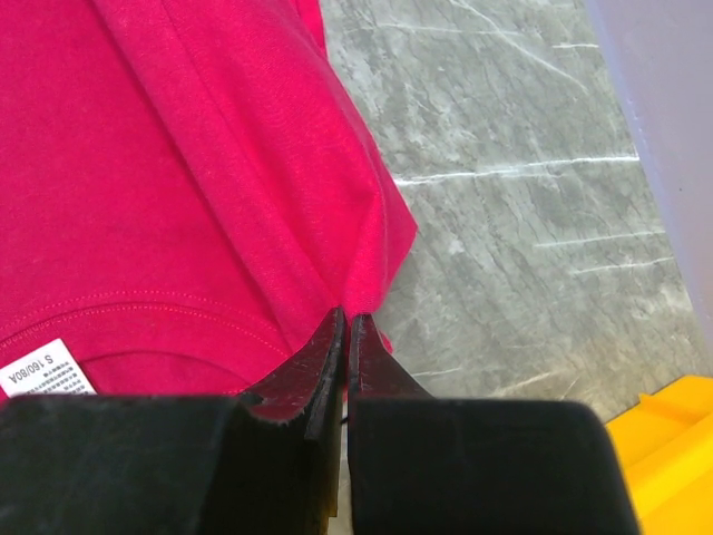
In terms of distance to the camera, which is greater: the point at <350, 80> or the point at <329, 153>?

The point at <350, 80>.

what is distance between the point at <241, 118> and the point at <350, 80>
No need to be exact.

64mm.

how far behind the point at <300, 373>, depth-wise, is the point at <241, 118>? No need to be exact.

80mm.

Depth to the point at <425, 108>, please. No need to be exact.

218mm.

